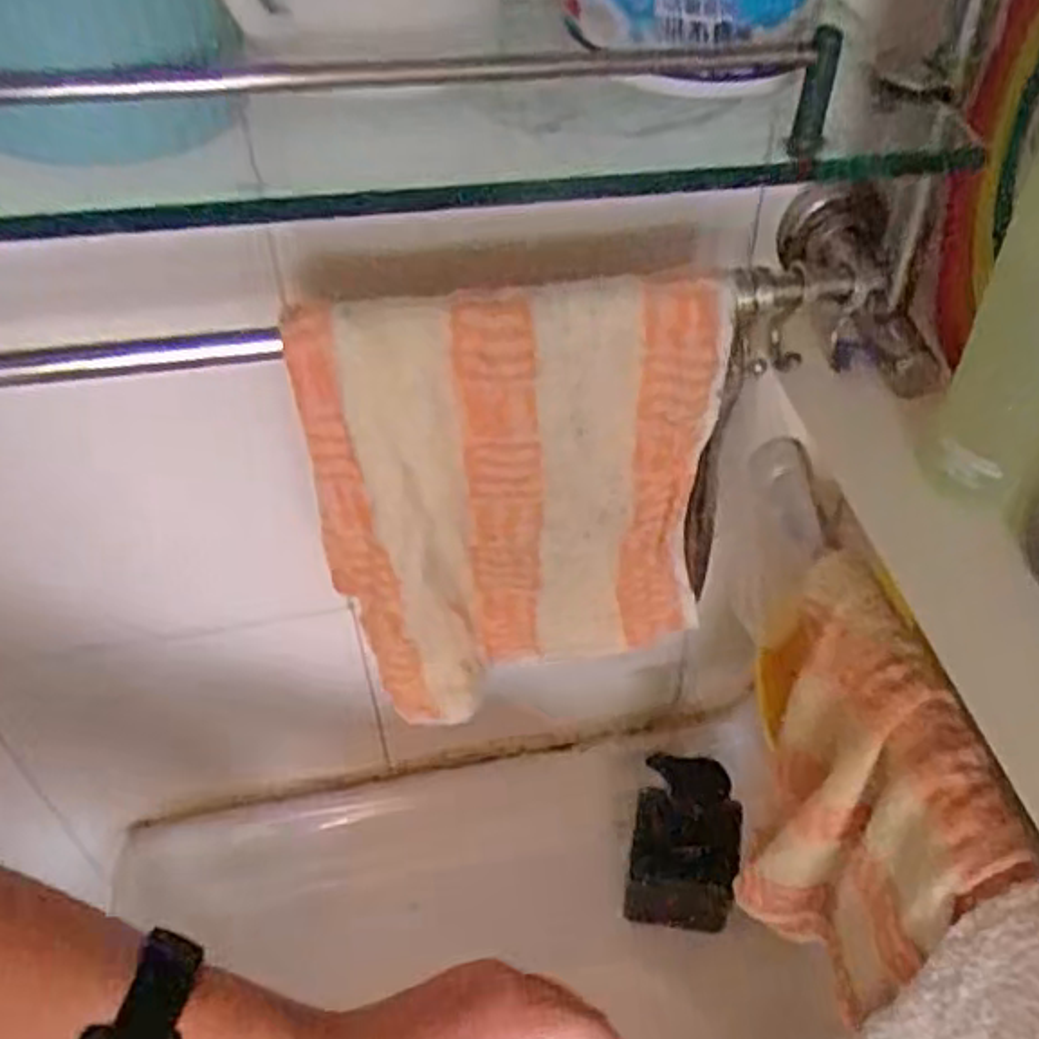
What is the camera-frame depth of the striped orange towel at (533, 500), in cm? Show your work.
Opposite edges: (280, 330), (734, 330)
Actual size parallel to the image plane ≈ 18.9 cm
Size in pixels = 734 - 280 = 454 px
Focal length ≈ 1010 px
Distance from the camera = focal length * actual size / size in pixels = 1010 * 18.9 / 454 = 42.0 cm
